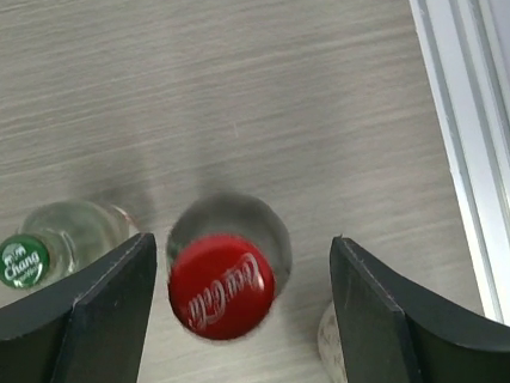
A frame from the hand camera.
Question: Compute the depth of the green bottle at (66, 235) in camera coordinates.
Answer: 255 mm

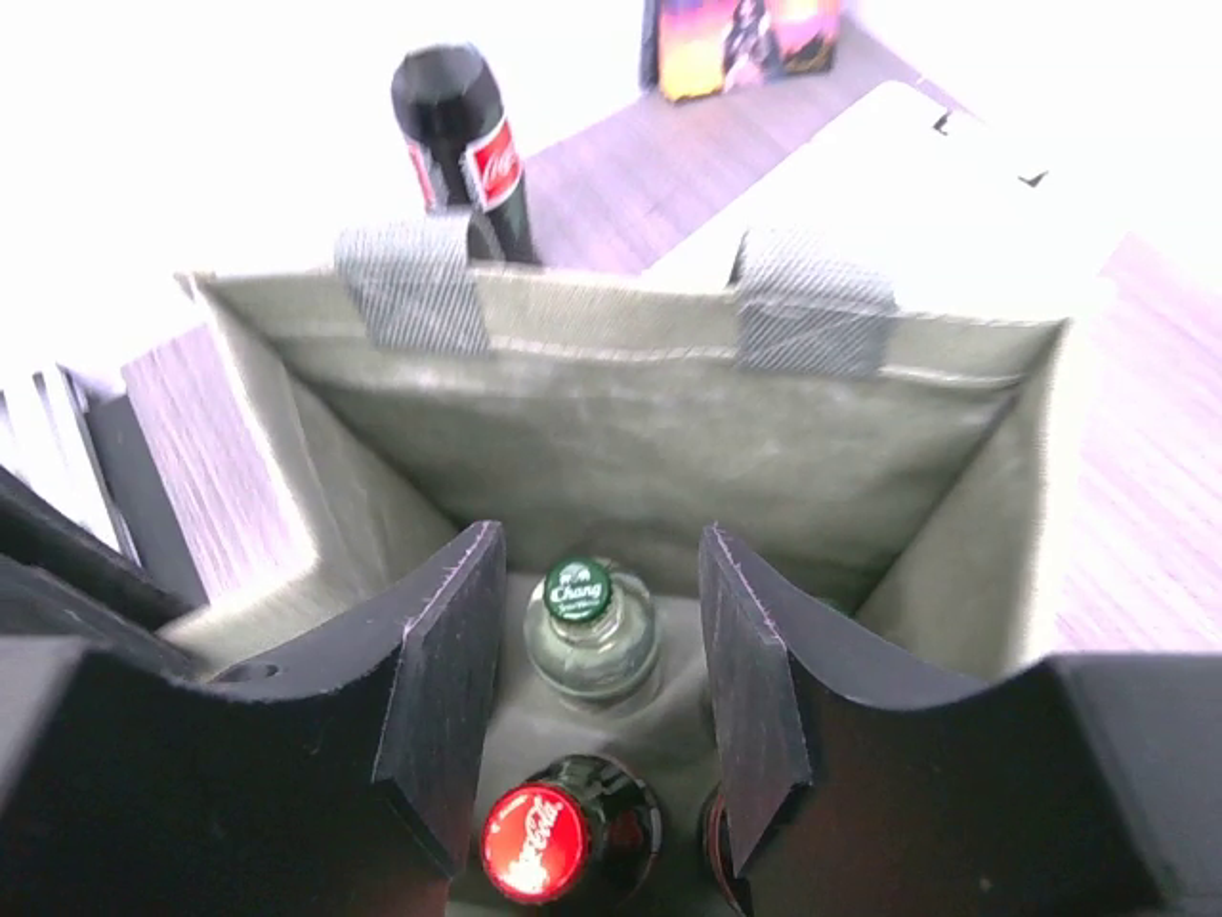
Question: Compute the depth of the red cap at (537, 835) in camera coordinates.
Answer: 184 mm

